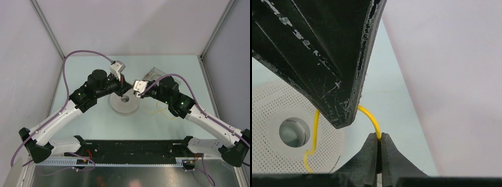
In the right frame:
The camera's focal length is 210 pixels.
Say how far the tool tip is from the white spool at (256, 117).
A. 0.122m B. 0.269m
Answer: B.
